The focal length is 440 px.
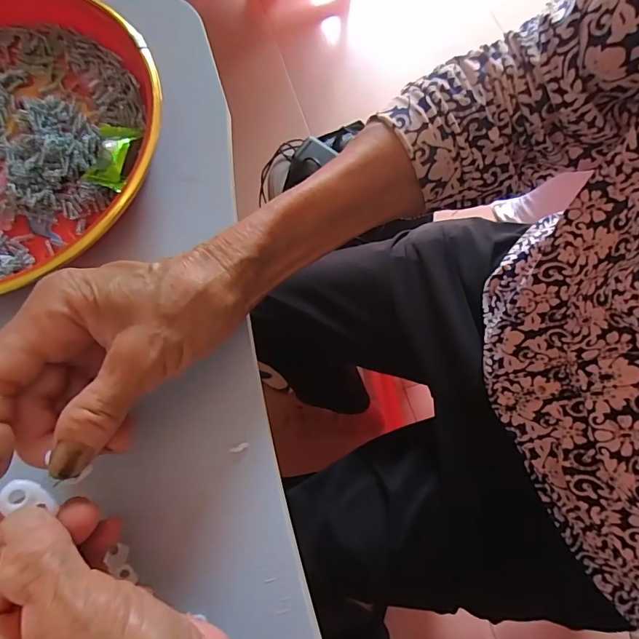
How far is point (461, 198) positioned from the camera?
11.44 inches

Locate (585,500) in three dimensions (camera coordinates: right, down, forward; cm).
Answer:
(17.1, 11.6, 28.0)

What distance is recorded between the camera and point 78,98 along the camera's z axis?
0.956ft

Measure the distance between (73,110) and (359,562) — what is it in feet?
1.480

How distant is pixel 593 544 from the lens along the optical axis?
30.8 centimetres

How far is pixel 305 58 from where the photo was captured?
1.386 metres

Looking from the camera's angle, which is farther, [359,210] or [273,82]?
[273,82]

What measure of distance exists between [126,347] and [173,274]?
37 mm

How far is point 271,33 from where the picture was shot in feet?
4.290

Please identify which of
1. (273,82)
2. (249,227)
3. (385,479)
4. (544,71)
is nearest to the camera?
(249,227)

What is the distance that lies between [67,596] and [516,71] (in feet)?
1.061

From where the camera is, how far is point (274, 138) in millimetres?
1270

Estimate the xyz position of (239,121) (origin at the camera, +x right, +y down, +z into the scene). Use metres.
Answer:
(-0.221, -0.544, 1.204)

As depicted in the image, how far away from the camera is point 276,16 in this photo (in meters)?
1.307

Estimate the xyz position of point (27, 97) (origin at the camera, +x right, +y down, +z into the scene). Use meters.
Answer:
(-0.195, -0.148, 0.292)

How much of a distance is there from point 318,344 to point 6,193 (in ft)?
0.992

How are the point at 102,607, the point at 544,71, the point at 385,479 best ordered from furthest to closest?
1. the point at 385,479
2. the point at 544,71
3. the point at 102,607

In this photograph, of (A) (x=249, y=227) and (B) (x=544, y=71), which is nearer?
(A) (x=249, y=227)

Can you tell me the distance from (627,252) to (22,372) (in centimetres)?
31.9

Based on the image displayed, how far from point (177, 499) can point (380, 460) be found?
0.842ft

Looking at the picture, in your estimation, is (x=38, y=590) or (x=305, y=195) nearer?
(x=38, y=590)

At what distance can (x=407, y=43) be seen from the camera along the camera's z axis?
175.6cm

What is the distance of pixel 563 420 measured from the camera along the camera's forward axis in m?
0.304
